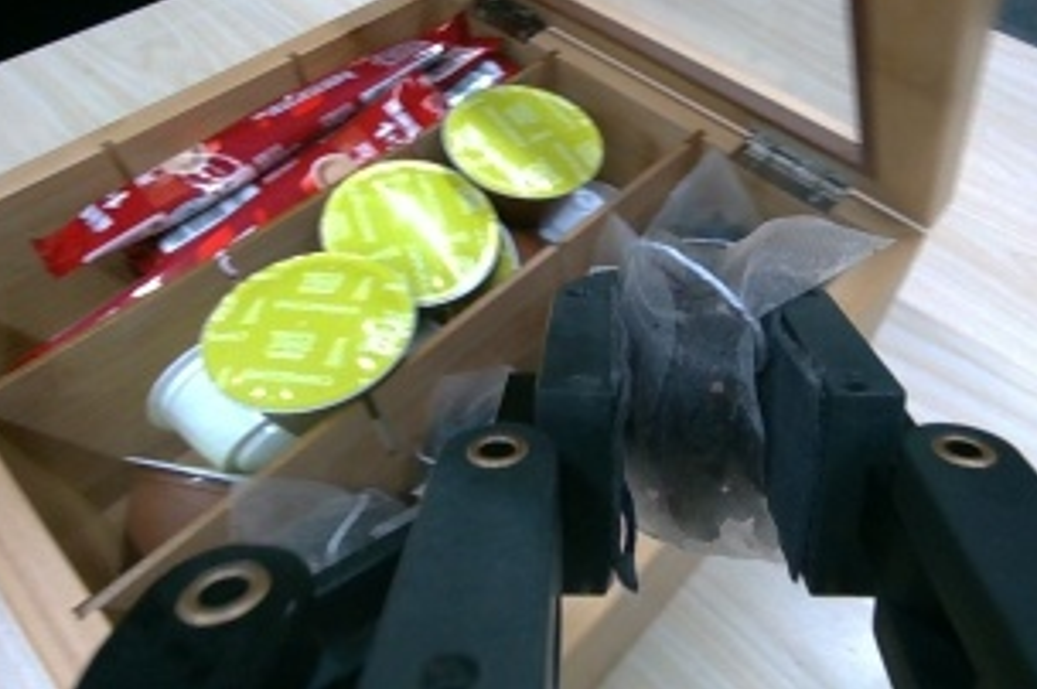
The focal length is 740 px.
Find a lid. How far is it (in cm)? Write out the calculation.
Location: (305, 332)
Edge pixels: (213, 380), (405, 284)
Apparent size = sqrt((405 - 213)^2 + (380 - 284)^2) = 215 px
Actual size: about 5.2 cm
Distance from the camera = focal length * actual size / apparent size = 740 * 5.2 / 215 = 17.9 cm
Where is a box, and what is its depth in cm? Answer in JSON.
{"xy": [697, 39], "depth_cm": 23.3}
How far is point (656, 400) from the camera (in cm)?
8.7
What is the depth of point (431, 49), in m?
0.269
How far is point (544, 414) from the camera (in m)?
0.073
